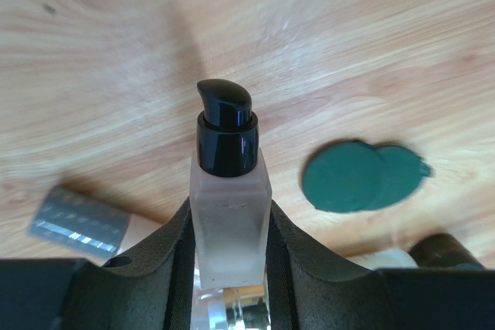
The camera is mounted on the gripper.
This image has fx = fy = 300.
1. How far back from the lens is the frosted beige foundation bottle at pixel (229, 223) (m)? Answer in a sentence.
From the viewpoint of this photo, the frosted beige foundation bottle at pixel (229, 223) is 0.119 meters away.
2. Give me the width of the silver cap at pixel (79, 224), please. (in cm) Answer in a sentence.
The breadth of the silver cap at pixel (79, 224) is about 3.0 centimeters.
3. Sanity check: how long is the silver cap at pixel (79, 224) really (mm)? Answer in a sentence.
Taking its longest dimension, the silver cap at pixel (79, 224) measures about 47 millimeters.
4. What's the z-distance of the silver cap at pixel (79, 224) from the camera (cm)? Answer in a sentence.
Measured from the camera, the silver cap at pixel (79, 224) is 16.5 centimeters away.
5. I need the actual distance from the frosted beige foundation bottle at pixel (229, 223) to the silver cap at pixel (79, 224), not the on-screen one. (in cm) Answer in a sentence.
The vector from the frosted beige foundation bottle at pixel (229, 223) to the silver cap at pixel (79, 224) has a length of 9.7 centimeters.
